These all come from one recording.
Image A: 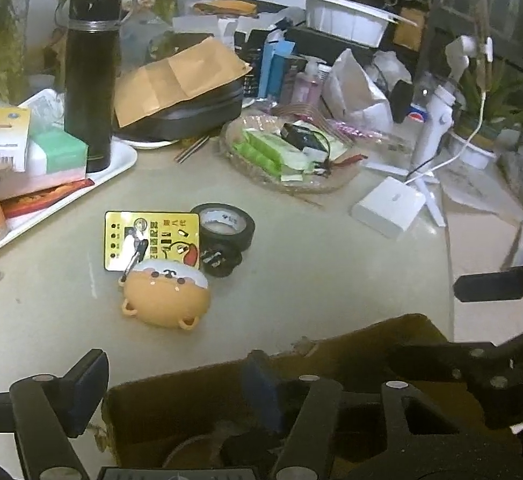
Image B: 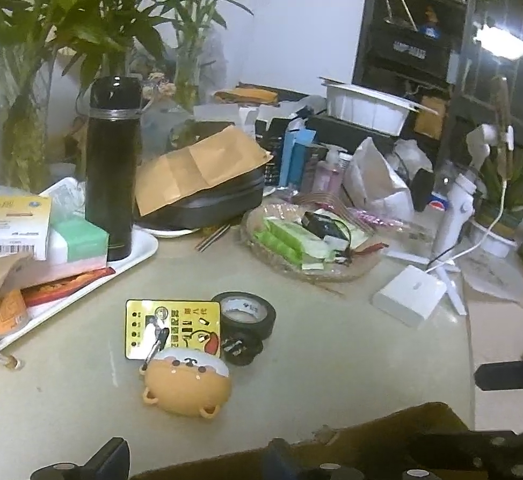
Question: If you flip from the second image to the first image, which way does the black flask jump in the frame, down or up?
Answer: Up.

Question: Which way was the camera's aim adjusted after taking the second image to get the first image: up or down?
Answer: Down.

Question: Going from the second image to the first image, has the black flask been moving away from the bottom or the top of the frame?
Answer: The bottom.

